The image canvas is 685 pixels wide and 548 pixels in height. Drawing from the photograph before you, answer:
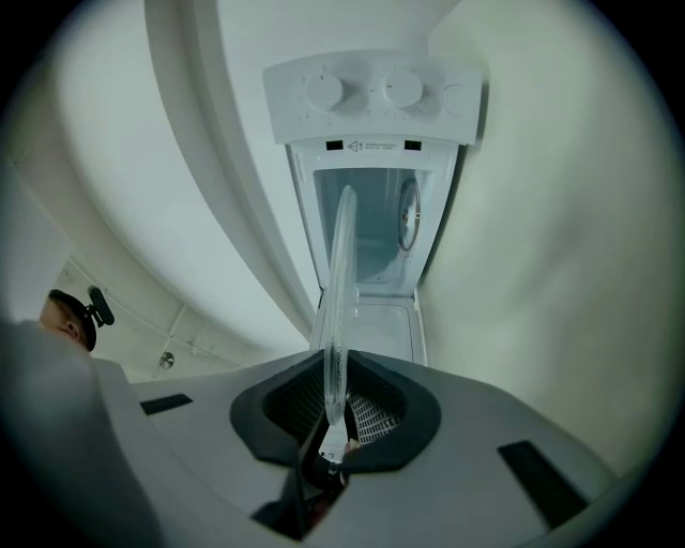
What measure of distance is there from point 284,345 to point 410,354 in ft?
7.249

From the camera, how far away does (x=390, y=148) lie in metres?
0.179

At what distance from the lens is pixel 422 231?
270mm

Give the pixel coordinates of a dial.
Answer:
(323, 91)

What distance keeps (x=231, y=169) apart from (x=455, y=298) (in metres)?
0.845

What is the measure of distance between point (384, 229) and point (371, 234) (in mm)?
50

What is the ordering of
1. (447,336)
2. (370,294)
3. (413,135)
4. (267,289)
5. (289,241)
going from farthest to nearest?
(267,289) → (289,241) → (370,294) → (447,336) → (413,135)

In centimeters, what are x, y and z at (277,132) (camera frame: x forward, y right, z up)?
(15.1, -7.8, 17.0)

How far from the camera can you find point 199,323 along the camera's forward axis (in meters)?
1.804

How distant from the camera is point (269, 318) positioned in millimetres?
1317

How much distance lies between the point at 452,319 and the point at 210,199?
818 millimetres

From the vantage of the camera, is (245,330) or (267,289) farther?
(245,330)

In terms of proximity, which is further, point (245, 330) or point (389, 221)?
point (245, 330)

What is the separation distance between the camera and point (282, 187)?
589 millimetres

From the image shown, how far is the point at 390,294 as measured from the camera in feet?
1.307

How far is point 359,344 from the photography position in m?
0.336

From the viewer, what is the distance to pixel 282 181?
0.567 meters

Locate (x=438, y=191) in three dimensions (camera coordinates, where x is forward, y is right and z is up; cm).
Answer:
(21.0, 14.5, 12.4)
